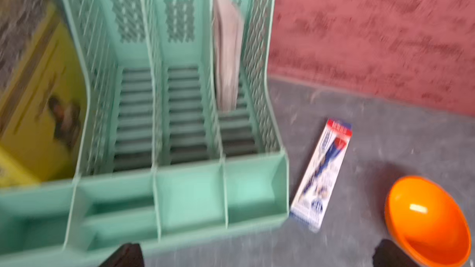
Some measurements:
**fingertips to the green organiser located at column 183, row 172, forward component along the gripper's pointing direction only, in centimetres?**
Roughly 18 cm.

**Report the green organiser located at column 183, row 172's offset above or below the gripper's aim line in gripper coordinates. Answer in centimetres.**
Down: 12 cm.

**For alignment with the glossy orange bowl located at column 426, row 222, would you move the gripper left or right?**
Right.

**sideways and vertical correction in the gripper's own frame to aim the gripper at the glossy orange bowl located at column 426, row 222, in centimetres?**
Right: 25 cm, down: 23 cm.

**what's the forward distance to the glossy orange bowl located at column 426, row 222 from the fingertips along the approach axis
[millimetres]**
Roughly 209 mm.

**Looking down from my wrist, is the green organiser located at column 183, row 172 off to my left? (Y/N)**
Y.

